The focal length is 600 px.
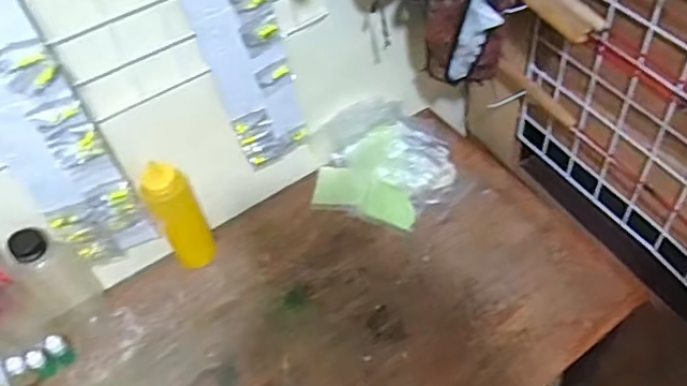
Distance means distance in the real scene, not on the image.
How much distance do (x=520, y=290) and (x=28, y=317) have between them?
2.242 feet

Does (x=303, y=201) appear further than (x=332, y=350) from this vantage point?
Yes

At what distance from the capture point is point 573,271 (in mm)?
857

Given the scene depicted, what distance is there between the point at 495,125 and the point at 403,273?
352mm

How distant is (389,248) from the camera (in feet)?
2.929

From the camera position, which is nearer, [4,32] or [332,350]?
[4,32]

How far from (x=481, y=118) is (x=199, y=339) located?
62.5cm

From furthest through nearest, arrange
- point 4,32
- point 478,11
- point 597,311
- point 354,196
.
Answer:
point 354,196 > point 597,311 > point 478,11 > point 4,32

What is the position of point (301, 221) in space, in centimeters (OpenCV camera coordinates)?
(-6.4, 4.4, 94.9)

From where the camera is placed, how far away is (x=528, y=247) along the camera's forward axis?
0.891 m

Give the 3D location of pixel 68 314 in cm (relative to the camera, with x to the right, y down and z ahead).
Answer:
(-38.8, 17.1, 88.7)

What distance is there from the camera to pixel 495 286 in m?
0.847

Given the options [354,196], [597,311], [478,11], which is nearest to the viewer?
[478,11]

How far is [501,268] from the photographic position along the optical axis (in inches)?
34.09

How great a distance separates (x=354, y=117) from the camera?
0.952 meters

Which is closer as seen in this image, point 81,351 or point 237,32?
point 237,32

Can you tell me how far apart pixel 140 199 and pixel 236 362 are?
0.819ft

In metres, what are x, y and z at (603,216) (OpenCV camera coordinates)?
(0.409, 0.036, 0.919)

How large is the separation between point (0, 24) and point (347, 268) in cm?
52.5

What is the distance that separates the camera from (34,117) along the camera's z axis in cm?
64.0

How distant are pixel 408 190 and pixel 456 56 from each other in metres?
0.238

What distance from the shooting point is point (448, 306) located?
842 mm

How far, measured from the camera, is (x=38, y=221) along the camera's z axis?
753 millimetres
